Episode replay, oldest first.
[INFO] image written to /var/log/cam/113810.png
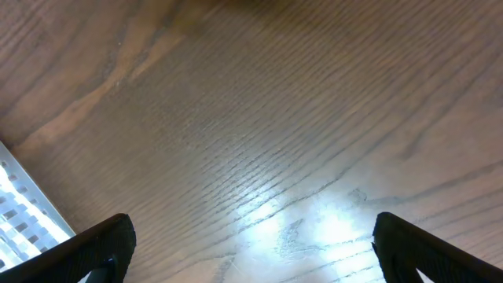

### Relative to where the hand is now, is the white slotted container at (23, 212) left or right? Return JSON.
{"estimate": "left"}

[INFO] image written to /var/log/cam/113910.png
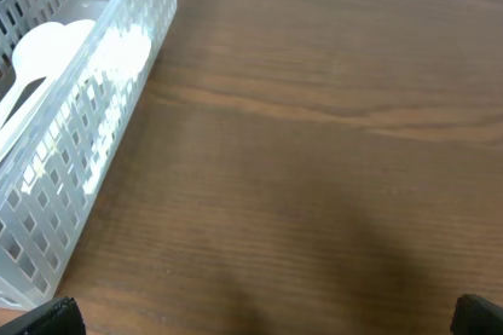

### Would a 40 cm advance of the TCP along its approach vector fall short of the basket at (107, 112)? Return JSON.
{"estimate": false}

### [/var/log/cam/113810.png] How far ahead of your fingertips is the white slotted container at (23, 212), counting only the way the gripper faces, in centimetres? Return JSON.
{"estimate_cm": 10.3}

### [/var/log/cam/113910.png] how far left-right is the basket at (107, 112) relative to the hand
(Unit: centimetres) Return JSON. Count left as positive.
{"left_cm": 9.3}

